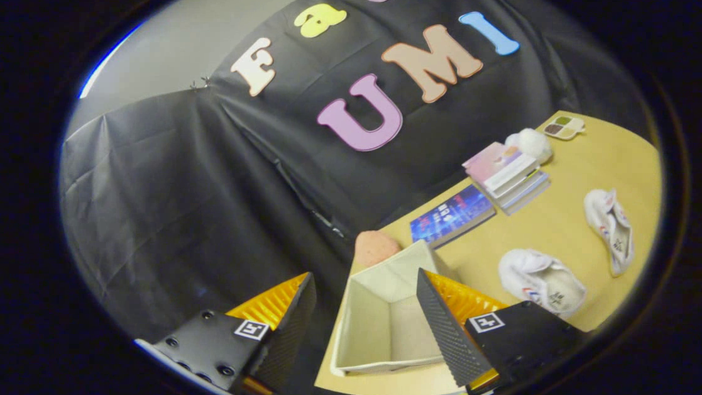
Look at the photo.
pixel of the beige fabric storage box ... (361, 329)
white fluffy ball (x, y) ... (531, 143)
